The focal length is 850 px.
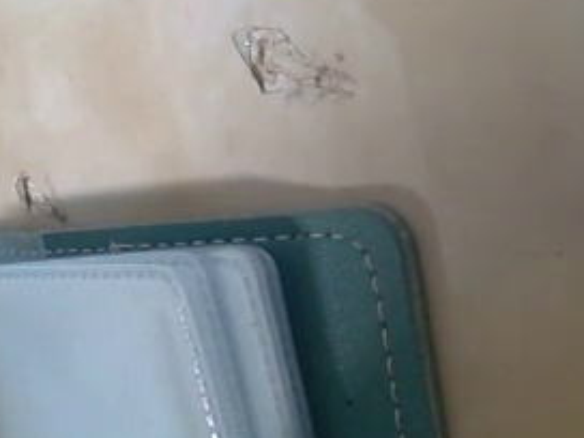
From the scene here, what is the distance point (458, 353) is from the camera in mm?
86

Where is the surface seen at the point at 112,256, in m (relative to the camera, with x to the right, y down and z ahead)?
(-0.022, 0.005, 0.107)

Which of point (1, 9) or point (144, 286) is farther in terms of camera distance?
point (1, 9)

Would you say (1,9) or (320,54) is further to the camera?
(1,9)

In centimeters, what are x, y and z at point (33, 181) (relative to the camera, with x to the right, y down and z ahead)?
(-3.8, -0.6, 12.7)

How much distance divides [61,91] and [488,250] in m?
0.066

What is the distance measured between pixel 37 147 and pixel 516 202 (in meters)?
0.074

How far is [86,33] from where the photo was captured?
0.365ft

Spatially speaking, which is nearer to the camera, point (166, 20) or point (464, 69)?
point (464, 69)

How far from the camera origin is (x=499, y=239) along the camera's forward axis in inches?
3.17

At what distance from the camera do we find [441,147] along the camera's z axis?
0.082 meters

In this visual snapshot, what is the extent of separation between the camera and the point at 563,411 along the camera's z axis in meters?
0.080

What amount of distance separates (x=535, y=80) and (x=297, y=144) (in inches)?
1.12

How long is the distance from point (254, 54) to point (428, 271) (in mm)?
31

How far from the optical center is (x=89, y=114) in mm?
115

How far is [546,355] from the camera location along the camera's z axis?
0.263ft

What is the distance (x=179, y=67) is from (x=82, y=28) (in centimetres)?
1.8

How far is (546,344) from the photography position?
8.0 centimetres

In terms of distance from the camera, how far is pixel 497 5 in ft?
0.248

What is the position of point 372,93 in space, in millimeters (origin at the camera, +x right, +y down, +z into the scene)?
(8, -13, 86)

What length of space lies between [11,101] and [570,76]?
0.084m
